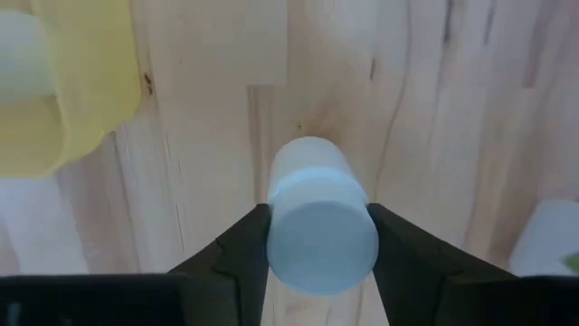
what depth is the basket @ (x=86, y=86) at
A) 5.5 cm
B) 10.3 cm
B
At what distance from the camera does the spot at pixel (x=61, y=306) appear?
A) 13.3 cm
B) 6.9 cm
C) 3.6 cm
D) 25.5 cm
C
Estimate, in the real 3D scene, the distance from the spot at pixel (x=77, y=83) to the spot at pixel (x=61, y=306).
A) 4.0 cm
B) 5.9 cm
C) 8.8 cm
C
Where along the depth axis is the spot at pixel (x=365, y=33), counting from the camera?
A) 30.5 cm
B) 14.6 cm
B
